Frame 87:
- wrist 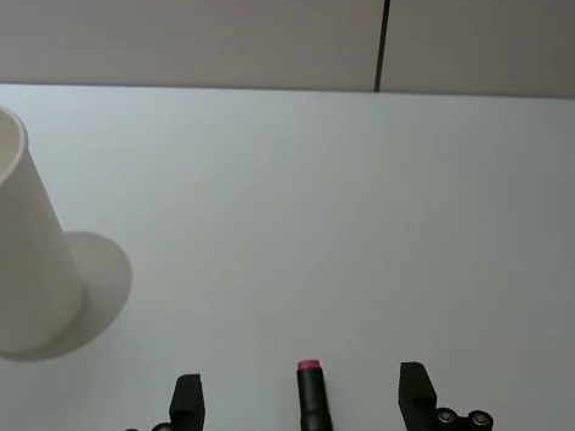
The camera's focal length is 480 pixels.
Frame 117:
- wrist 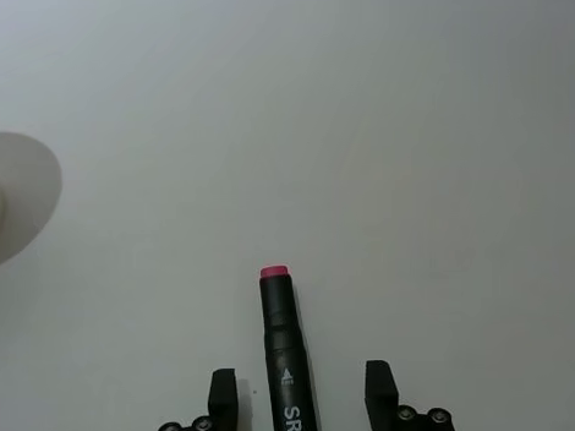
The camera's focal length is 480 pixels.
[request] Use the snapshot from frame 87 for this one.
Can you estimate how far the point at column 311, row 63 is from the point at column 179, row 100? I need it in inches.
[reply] Approximately 4.9 in.
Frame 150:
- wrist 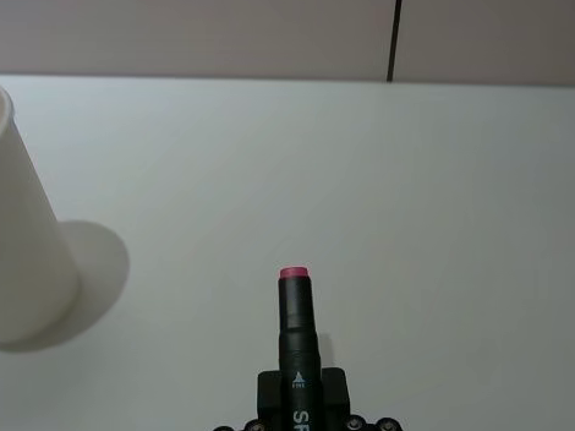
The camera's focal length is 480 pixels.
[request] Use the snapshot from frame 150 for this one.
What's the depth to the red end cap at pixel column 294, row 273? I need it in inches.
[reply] 7.0 in, roughly.
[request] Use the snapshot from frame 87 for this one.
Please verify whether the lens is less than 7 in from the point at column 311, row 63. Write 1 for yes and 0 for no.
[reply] 0
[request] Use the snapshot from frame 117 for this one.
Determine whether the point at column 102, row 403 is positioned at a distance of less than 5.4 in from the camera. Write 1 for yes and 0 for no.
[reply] 0
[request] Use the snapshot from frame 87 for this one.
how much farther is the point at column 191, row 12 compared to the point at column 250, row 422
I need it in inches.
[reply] By about 5.7 in.
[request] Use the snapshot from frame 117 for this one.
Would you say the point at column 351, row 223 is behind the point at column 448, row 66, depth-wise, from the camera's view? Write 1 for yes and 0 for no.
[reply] 0
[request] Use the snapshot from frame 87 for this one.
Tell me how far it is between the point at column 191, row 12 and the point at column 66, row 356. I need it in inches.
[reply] Looks like 10.9 in.
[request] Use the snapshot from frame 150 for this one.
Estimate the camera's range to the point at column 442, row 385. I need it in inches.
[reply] Its depth is about 8.7 in.
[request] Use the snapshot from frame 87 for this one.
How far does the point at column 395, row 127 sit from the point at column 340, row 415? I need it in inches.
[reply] roughly 9.6 in
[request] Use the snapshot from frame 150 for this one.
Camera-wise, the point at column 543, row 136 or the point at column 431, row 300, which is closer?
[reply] The point at column 431, row 300, I think.
